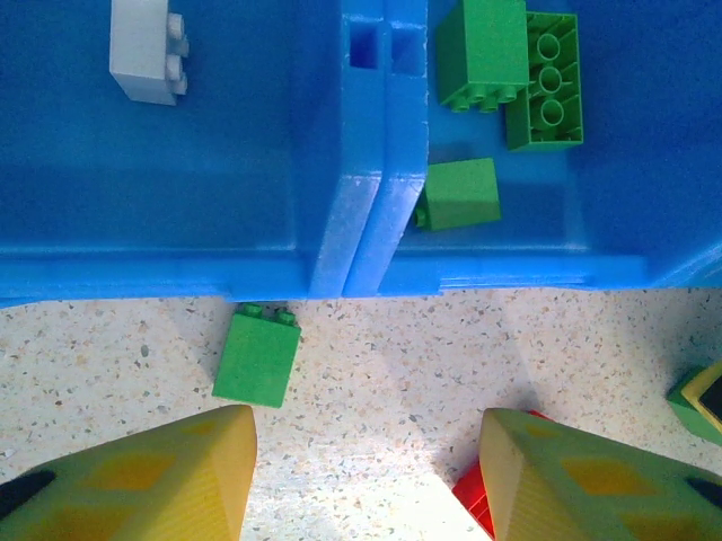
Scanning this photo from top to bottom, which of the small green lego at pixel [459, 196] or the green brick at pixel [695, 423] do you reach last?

The green brick.

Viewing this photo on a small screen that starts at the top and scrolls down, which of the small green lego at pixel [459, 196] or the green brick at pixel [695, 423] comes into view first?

The small green lego.

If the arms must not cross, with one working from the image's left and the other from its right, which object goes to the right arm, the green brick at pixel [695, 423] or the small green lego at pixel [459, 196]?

The green brick.

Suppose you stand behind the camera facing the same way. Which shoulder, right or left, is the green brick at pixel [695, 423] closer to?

Right.

